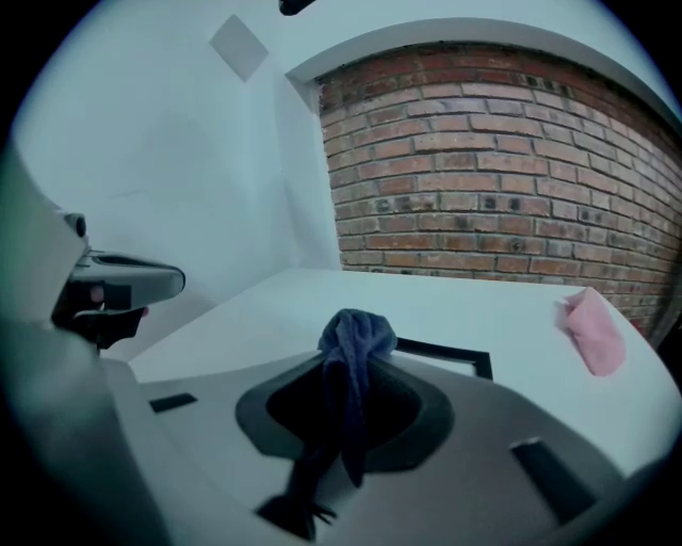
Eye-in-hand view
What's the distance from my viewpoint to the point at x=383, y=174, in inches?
17.7
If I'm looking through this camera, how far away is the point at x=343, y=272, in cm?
38.1
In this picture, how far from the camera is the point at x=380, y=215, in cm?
50.5
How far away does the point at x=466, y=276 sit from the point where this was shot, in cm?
44.5
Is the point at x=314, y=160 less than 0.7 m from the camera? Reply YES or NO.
YES
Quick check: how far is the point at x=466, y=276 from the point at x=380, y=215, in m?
0.342
